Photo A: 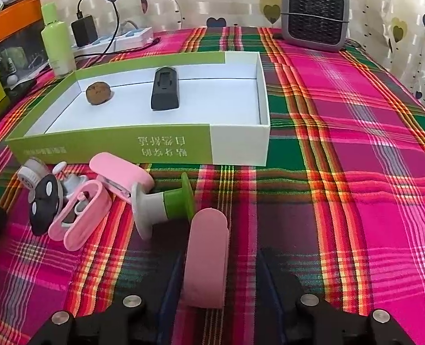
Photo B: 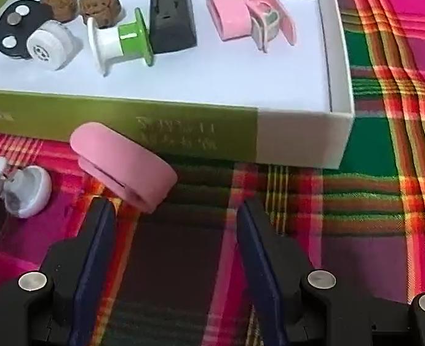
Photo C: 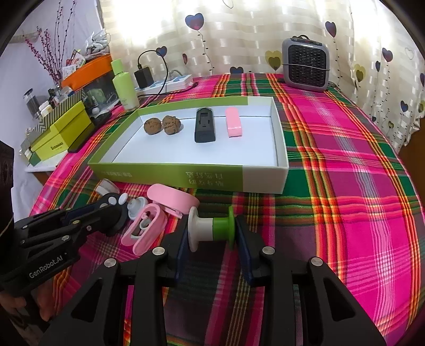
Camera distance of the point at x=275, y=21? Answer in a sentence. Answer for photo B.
The camera is separated from the point at x=275, y=21 by 208 millimeters.
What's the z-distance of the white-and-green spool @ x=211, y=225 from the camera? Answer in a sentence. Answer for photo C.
Measured from the camera, the white-and-green spool @ x=211, y=225 is 105 millimeters away.
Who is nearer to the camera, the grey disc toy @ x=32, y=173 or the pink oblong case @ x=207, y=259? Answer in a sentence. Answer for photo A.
From the camera's viewpoint, the closer of the grey disc toy @ x=32, y=173 and the pink oblong case @ x=207, y=259 is the pink oblong case.
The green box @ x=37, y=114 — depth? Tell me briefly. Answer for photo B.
The scene depth at the green box @ x=37, y=114 is 165 millimeters.
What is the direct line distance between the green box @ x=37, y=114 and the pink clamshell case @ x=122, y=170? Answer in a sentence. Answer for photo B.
The distance of the green box @ x=37, y=114 from the pink clamshell case @ x=122, y=170 is about 58 millimeters.
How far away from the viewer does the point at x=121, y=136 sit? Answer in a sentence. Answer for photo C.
The picture puts the point at x=121, y=136 at a depth of 238 millimeters.
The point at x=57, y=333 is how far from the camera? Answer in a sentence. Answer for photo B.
The distance from the camera to the point at x=57, y=333 is 70 millimeters.
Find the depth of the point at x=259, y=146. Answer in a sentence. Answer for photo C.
As far as I can tell, the point at x=259, y=146 is 190 millimeters from the camera.
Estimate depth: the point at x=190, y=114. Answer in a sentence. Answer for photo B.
The camera is separated from the point at x=190, y=114 by 147 millimeters.
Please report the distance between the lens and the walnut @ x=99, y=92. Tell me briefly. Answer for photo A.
The walnut @ x=99, y=92 appears at a camera distance of 250 millimeters.
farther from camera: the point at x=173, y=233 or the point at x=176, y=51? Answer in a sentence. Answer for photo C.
For the point at x=173, y=233 versus the point at x=176, y=51, the deeper object is the point at x=176, y=51.
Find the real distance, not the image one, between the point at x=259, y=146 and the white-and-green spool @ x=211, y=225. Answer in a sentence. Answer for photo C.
The vector from the point at x=259, y=146 to the white-and-green spool @ x=211, y=225 has a length of 124 millimeters.
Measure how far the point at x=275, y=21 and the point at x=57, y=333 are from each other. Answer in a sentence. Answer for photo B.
A straight line from the point at x=275, y=21 to the point at x=57, y=333 would be 197 millimeters long.
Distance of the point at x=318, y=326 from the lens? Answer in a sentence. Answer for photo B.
The camera is separated from the point at x=318, y=326 by 77 millimeters.
